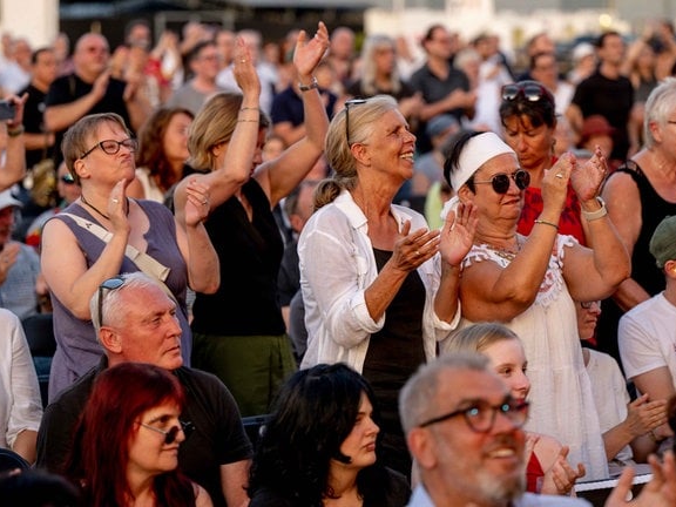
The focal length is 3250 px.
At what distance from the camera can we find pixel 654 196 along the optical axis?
48.0ft

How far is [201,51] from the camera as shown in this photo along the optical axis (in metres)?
24.4

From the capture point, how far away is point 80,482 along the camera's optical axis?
33.5 feet

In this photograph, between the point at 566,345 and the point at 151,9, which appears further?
the point at 151,9

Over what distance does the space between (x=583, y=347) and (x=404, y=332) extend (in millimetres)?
1556

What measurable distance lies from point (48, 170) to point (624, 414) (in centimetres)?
926

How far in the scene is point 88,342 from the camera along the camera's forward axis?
41.0 ft

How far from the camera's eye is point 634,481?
10841mm

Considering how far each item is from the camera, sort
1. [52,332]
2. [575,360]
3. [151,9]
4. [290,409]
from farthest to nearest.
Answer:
1. [151,9]
2. [52,332]
3. [575,360]
4. [290,409]

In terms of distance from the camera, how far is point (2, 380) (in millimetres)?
12585

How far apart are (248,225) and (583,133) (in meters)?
9.59

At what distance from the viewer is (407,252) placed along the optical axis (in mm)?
10897

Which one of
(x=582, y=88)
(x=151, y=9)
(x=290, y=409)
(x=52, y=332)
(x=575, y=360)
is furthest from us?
(x=151, y=9)

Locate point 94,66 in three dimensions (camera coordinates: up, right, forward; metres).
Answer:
(1.33, -1.73, 23.17)

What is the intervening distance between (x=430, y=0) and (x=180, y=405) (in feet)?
211

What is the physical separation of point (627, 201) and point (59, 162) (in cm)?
849

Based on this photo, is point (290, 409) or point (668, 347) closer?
point (290, 409)

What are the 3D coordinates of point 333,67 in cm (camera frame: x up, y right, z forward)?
(194, -4, 3399)

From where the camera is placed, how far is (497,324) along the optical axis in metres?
11.2

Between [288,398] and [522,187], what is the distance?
83.8 inches

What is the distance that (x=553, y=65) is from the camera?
27562mm

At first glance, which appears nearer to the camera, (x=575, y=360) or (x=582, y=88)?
(x=575, y=360)

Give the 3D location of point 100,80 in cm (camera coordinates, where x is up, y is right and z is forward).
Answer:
(120, -165, 2264)
